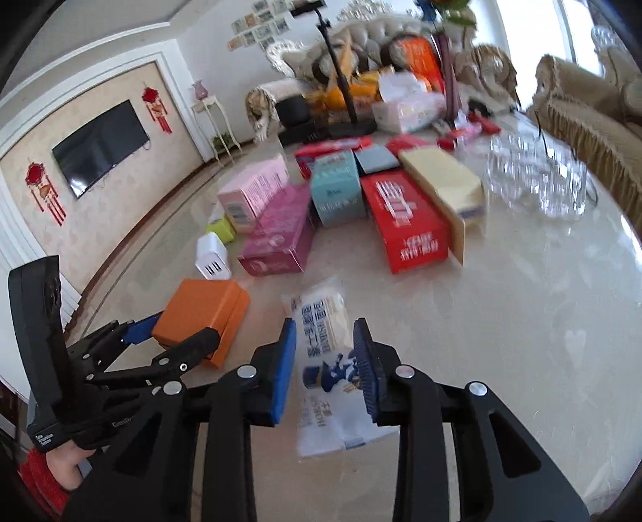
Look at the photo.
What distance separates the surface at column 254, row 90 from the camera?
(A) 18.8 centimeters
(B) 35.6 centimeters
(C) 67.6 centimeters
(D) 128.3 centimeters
D
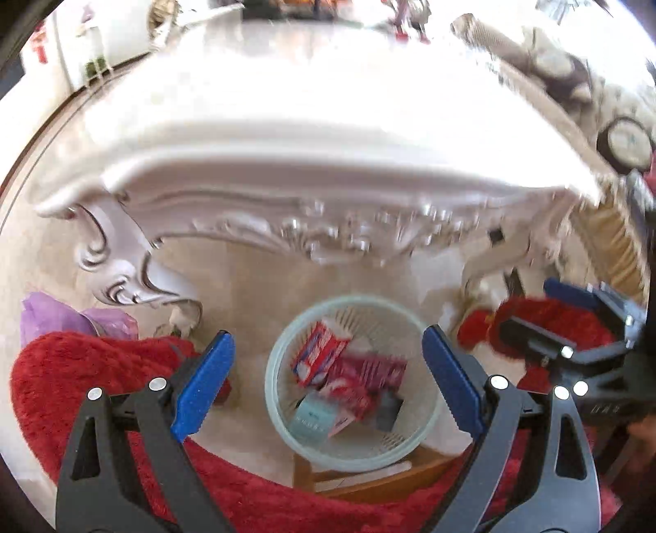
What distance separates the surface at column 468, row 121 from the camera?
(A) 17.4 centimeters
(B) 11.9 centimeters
A
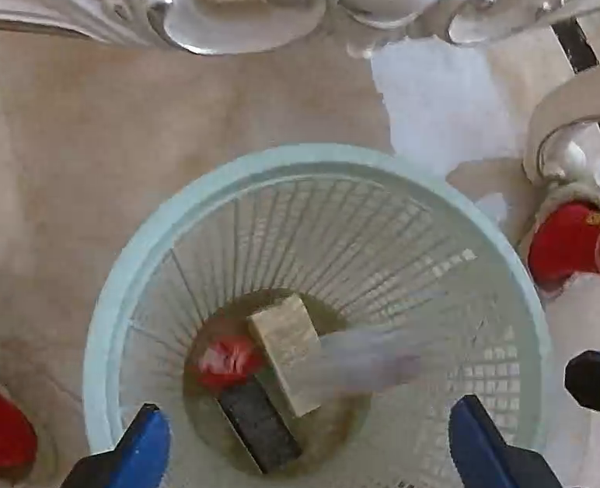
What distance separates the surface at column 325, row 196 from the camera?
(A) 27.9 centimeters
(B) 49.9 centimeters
A
